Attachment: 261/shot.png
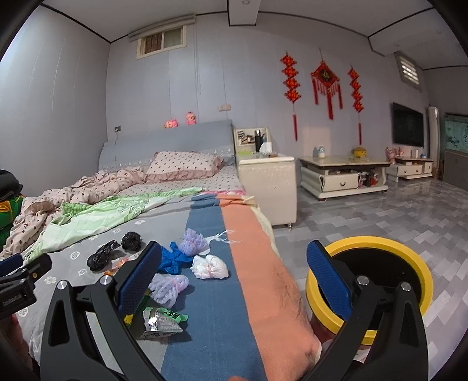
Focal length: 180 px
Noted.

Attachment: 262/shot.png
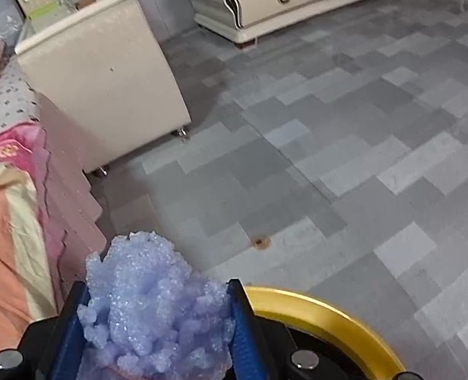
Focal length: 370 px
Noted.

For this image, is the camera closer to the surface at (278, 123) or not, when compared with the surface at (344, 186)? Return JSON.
{"estimate": false}
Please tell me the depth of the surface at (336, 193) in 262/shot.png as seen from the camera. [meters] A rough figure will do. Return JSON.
{"estimate_m": 1.1}
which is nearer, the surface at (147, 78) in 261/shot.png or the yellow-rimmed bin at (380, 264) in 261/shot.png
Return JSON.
{"estimate": "yellow-rimmed bin at (380, 264) in 261/shot.png"}
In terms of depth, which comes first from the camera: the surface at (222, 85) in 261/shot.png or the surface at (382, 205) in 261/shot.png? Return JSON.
{"estimate": "surface at (382, 205) in 261/shot.png"}
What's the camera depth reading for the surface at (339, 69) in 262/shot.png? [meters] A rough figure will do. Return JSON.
{"estimate_m": 1.5}
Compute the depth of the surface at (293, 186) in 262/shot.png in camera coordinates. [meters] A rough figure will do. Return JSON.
{"estimate_m": 1.1}
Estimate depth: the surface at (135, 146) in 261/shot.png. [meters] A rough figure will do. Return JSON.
{"estimate_m": 2.1}
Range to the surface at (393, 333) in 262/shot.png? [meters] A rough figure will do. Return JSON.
{"estimate_m": 0.7}
